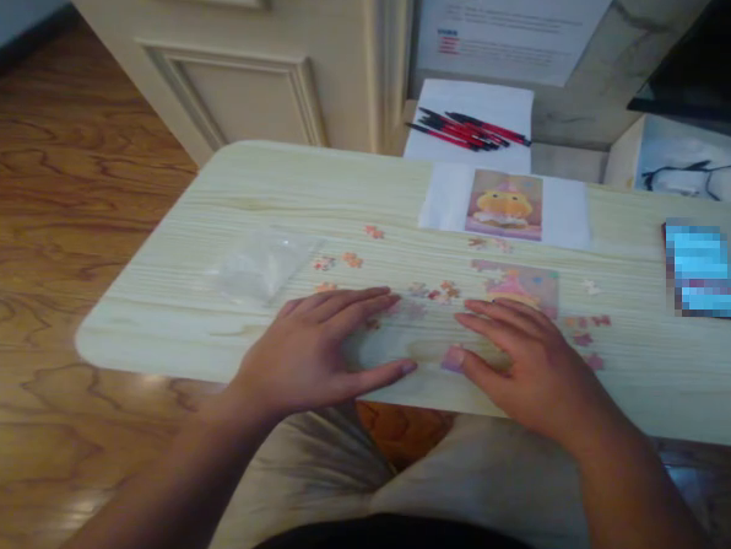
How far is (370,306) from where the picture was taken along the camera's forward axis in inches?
13.81

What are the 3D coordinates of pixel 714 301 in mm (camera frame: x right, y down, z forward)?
(373, 40, 362)

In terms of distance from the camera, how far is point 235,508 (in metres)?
0.455

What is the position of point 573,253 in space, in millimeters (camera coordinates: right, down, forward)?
(245, -33, 424)

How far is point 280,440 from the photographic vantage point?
0.507m

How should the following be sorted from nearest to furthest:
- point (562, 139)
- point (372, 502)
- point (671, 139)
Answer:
1. point (372, 502)
2. point (671, 139)
3. point (562, 139)

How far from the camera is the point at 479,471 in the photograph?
0.449 m

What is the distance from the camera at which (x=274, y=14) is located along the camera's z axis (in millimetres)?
645

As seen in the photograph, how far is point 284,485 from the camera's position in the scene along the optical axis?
1.528ft

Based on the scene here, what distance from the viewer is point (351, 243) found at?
0.446 metres

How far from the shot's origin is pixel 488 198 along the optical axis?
47.2 cm

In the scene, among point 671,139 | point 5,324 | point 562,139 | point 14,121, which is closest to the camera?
point 671,139

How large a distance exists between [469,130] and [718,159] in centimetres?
54.3

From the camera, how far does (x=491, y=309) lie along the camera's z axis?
1.135ft

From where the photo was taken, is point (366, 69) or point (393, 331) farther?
point (366, 69)

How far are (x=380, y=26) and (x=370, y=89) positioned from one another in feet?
0.499

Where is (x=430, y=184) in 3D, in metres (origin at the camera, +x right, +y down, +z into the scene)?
(0.086, -0.156, 0.489)

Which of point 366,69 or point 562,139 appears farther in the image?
point 562,139

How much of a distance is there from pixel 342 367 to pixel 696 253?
44.1 cm

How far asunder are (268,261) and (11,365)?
1.068 meters

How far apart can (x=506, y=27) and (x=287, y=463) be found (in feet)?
2.962

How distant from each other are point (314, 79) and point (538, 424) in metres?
0.854
